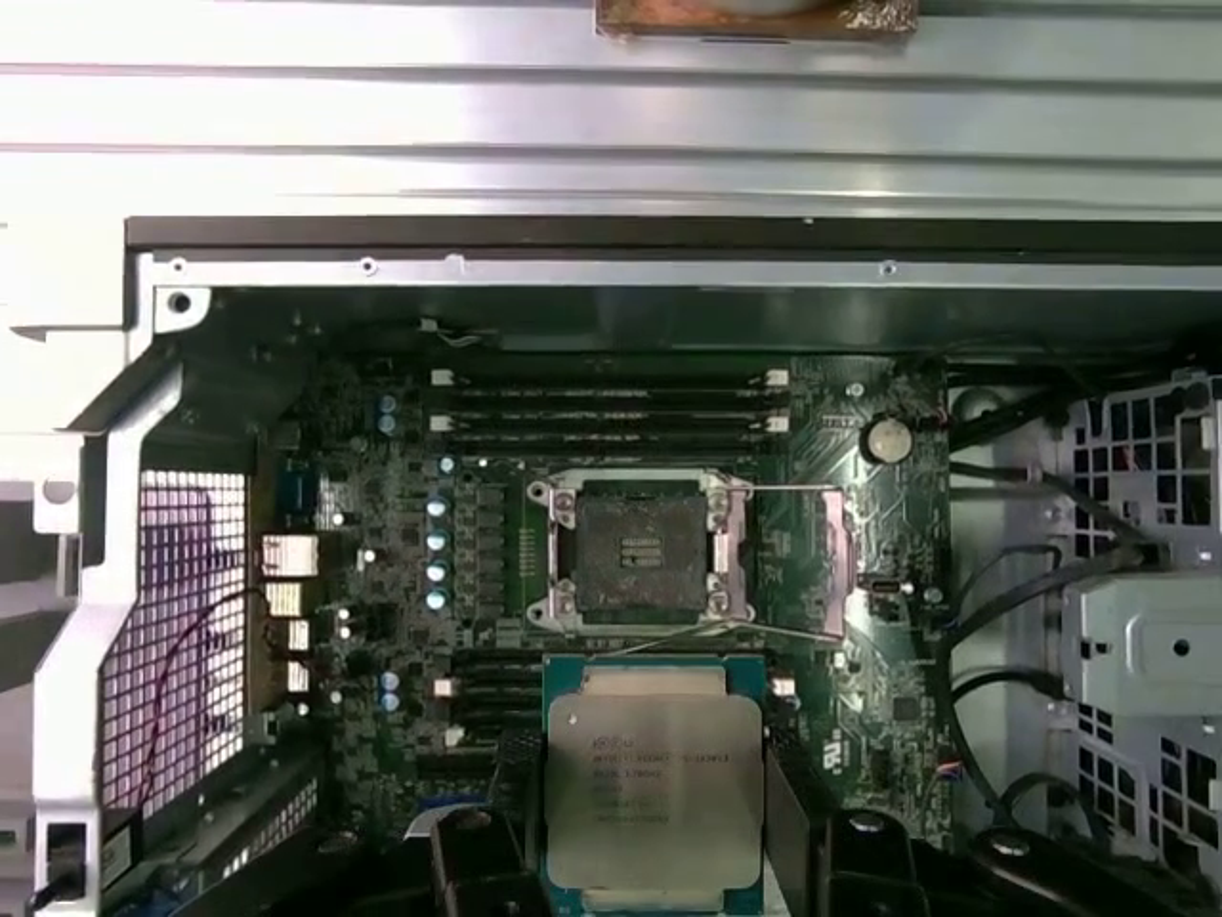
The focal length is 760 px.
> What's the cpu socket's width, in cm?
8.5 cm.
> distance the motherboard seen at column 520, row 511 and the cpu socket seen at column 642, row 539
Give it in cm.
5.7 cm.
